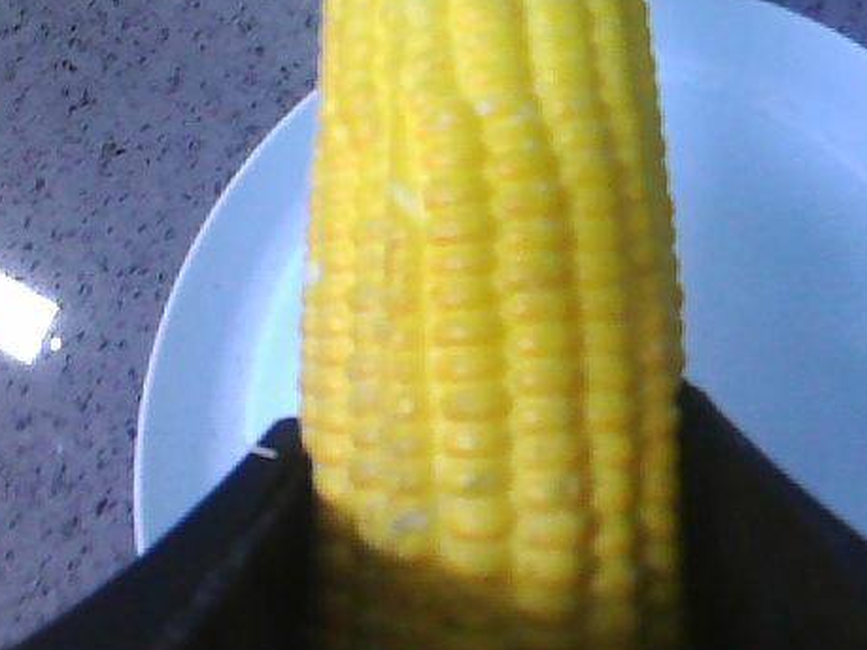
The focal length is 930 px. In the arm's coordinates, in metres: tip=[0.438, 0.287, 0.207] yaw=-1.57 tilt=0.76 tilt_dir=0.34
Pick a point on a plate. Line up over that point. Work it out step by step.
Plate: at (866, 310)
Spot straight below the gripper: (505, 484)
Gap right in the image ≈ 0.050 m
Gap up in the image ≈ 0.038 m
Image right, in the arm's axes = (cos(yaw), sin(yaw)) = (cos(-1.57), sin(-1.57)) = (0.001, -1.000)
Image up, in the arm's axes = (-sin(yaw), cos(yaw)) = (1.000, 0.001)
Move = gap right · image right + gap up · image up = 0.050 · (0.001, -1.000) + 0.038 · (1.000, 0.001) = (0.038, -0.050) m
Target = tip + move = (0.438, 0.287) + (0.038, -0.050) = (0.476, 0.237) m
Distance to move = √(0.038² + (-0.050)²) = 0.063 m
Lined up to begin with (within 0.02 m)? 0.063 ≥ 0.02, so no
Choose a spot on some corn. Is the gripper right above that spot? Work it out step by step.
Corn: at (488, 233)
Spot straight below the gripper: (505, 484)
Gap right in the image ≈ 0.009 m
Gap up in the image ≈ 0.022 m
Image right, in the arm's axes = (cos(yaw), sin(yaw)) = (cos(-1.57), sin(-1.57)) = (0.001, -1.000)
Image up, in the arm's axes = (-sin(yaw), cos(yaw)) = (1.000, 0.001)
Move = gap right · image right + gap up · image up = 0.009 · (0.001, -1.000) + 0.022 · (1.000, 0.001) = (0.022, -0.009) m
Target = tip + move = (0.438, 0.287) + (0.022, -0.009) = (0.460, 0.278) m
Distance to move = √(0.022² + (-0.009)²) = 0.024 m
Lined up (within 0.02 m)? 0.024 ≥ 0.02, so no
